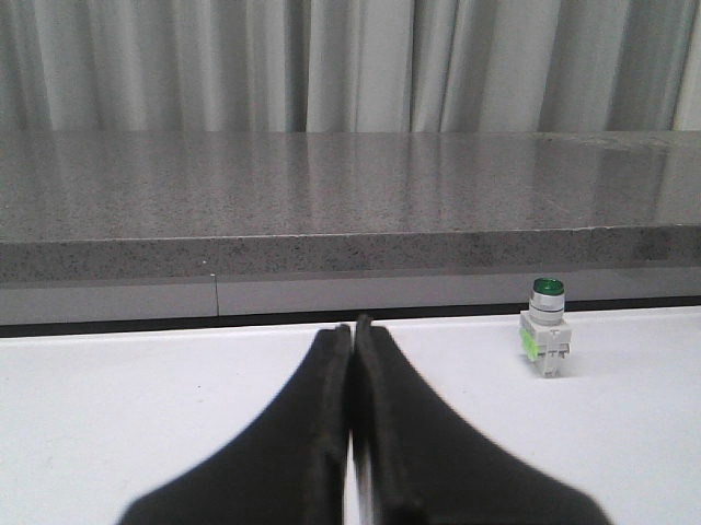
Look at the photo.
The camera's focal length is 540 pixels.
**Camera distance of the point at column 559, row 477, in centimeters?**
35.5 cm

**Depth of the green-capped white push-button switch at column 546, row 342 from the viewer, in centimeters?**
44.6 cm

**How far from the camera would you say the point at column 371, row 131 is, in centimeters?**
109.7 cm

